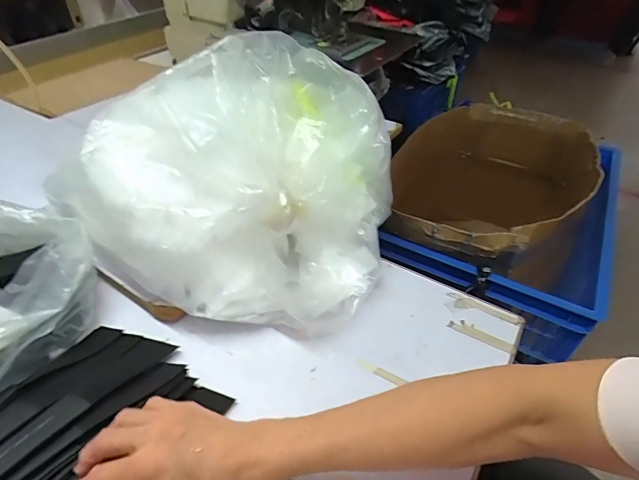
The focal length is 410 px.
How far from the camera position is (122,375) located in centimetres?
43.0

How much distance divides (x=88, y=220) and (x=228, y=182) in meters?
0.173

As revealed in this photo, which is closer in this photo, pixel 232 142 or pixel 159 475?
pixel 159 475

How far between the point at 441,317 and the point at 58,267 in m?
0.443

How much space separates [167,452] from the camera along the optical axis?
296mm

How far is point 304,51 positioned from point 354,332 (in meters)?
0.362

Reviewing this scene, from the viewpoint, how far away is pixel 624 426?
0.755ft

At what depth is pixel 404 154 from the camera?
4.933 ft

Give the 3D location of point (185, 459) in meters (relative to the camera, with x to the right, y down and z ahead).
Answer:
(-0.097, 0.158, 0.296)

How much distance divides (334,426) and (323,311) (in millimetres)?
182

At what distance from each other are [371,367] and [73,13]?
96.17 inches

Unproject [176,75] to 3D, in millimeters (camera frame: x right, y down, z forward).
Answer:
(-172, -198, 494)

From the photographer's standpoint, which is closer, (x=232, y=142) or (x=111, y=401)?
(x=111, y=401)

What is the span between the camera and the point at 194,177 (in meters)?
0.453

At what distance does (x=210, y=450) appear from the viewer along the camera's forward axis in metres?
0.304

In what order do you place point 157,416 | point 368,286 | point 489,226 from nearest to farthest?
point 157,416 < point 368,286 < point 489,226

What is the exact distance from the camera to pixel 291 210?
0.460m

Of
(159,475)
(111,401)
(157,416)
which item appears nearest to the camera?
(159,475)

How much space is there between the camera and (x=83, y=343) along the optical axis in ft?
1.534

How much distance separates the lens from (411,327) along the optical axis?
0.491m

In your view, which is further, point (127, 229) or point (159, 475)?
point (127, 229)

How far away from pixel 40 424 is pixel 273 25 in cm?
98.0

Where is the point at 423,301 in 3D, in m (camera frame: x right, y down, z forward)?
(0.131, 0.077, 0.520)
